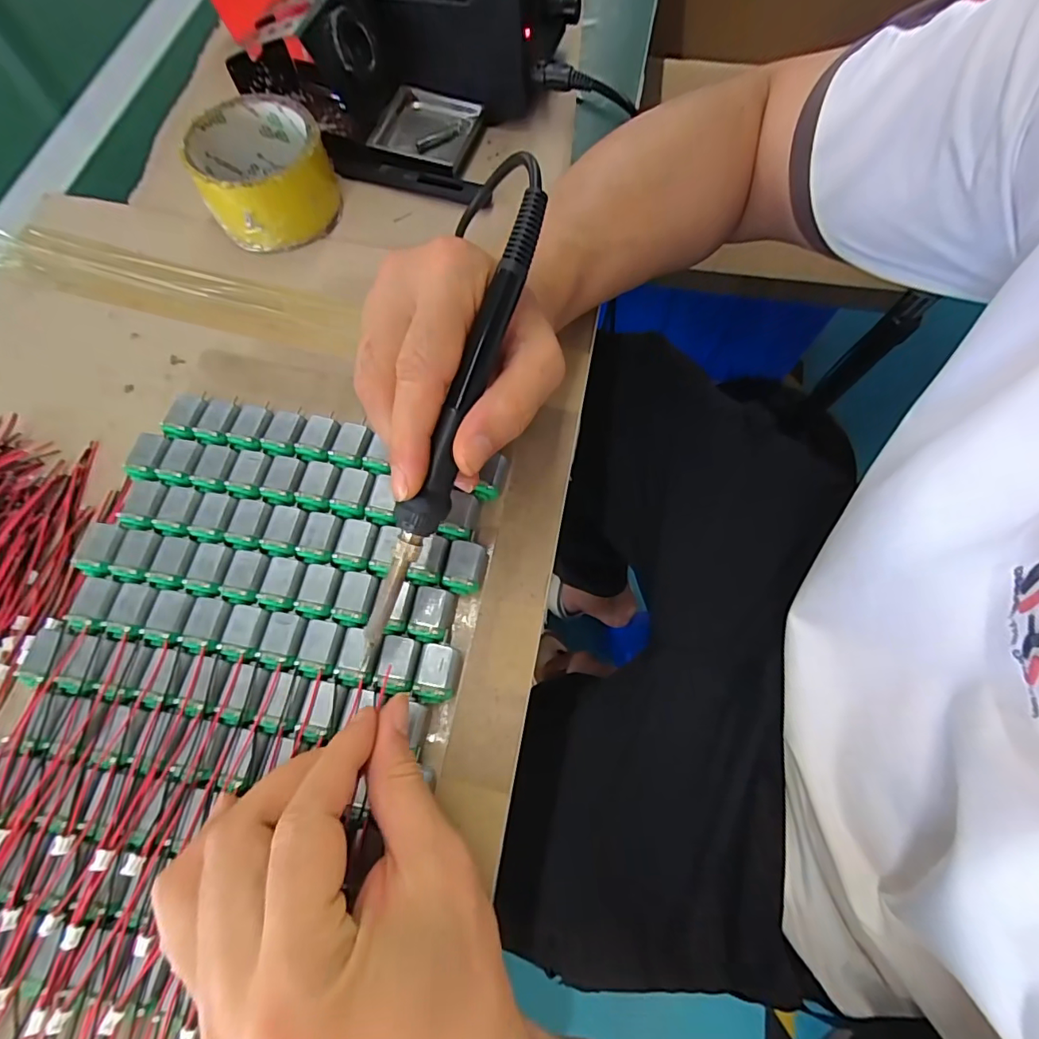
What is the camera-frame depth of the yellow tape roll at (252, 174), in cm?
33.2
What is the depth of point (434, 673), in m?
0.237
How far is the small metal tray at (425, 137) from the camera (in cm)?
36.8
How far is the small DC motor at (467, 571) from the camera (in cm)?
26.3
